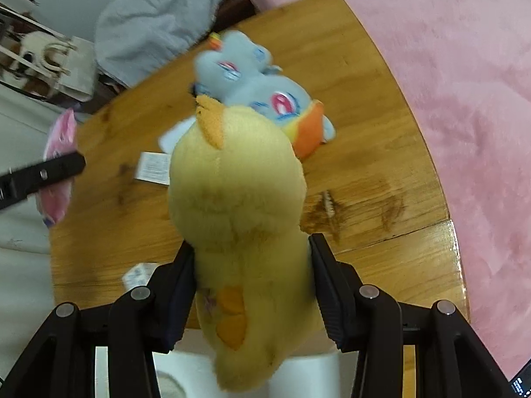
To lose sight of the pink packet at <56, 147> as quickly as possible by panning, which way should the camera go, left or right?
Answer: Right.
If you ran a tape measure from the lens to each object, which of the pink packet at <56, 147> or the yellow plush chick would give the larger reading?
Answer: The pink packet.
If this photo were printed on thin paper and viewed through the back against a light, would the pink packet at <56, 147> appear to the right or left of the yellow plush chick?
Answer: Right.
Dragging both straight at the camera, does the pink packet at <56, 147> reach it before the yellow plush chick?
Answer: No.
